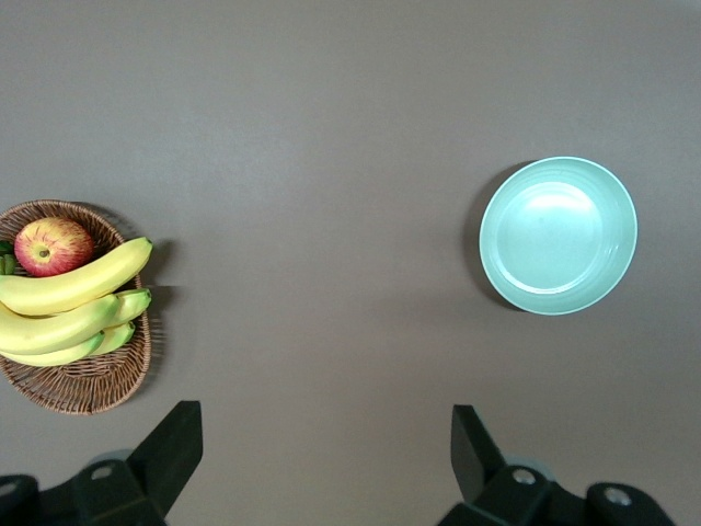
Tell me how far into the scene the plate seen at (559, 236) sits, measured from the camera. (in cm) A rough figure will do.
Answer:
55 cm
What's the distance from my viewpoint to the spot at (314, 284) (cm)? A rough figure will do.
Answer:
56 cm
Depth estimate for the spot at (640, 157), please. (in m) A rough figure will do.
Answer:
0.53 m
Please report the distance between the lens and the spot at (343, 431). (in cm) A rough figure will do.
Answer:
59 cm
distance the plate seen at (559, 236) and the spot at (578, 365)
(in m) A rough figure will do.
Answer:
0.18 m
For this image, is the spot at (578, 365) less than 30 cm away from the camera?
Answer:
no
